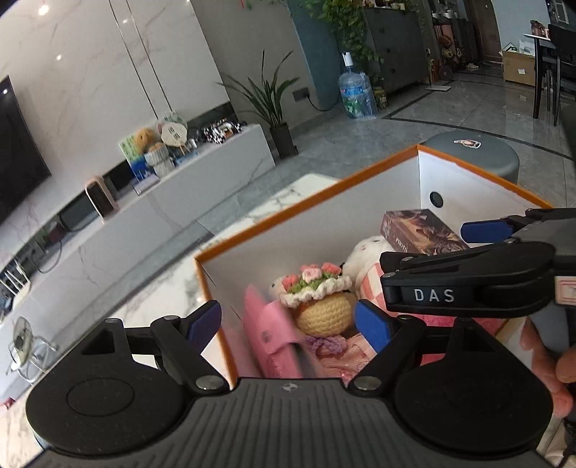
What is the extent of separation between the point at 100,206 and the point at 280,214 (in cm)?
126.0

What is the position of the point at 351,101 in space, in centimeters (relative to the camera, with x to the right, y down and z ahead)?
(48.9, -111.1, 189.0)

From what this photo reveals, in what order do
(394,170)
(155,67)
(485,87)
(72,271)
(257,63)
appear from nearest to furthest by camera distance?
1. (394,170)
2. (72,271)
3. (155,67)
4. (257,63)
5. (485,87)

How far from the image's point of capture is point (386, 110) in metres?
2.01

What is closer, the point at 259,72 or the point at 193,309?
the point at 193,309

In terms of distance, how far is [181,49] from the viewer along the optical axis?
1.23 meters

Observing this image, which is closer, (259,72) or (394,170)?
(394,170)

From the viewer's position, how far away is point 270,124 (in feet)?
5.45

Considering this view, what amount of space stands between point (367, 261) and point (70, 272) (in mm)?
1478

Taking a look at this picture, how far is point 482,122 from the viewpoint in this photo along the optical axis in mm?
1454

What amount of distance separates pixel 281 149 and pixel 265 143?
0.16 m

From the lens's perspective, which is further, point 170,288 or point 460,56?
point 460,56

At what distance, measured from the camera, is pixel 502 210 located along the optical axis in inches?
8.38

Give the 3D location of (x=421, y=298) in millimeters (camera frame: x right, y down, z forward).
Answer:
(64, 28, 119)

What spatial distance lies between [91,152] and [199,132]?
0.70 metres

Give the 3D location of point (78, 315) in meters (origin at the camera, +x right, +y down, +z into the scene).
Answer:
(-1.204, 0.416, 1.137)

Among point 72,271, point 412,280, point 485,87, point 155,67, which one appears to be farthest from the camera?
point 485,87

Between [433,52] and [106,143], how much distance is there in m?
4.32

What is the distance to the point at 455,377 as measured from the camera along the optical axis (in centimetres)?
5.3

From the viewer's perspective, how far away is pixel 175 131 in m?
1.35

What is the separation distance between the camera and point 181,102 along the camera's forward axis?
4.551 ft

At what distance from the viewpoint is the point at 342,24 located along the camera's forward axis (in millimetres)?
1682

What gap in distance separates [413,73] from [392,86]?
0.52 metres
